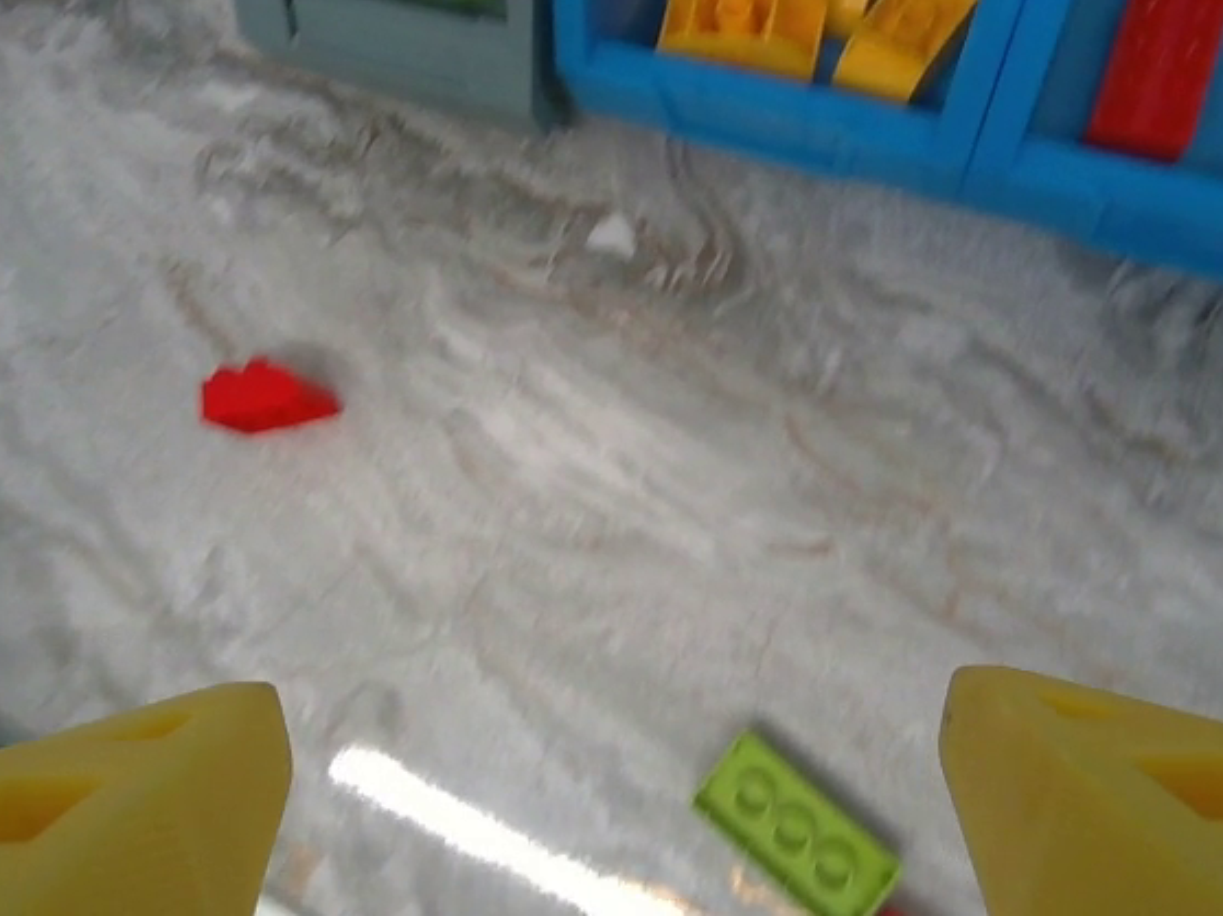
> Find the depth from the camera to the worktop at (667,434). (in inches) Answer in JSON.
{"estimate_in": 13}
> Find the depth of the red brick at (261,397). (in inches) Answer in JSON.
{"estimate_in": 14}
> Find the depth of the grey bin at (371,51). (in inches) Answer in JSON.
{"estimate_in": 14}
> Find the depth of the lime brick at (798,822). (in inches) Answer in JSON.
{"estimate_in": 11}
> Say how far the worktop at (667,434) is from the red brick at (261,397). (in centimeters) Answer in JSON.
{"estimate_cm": 17}
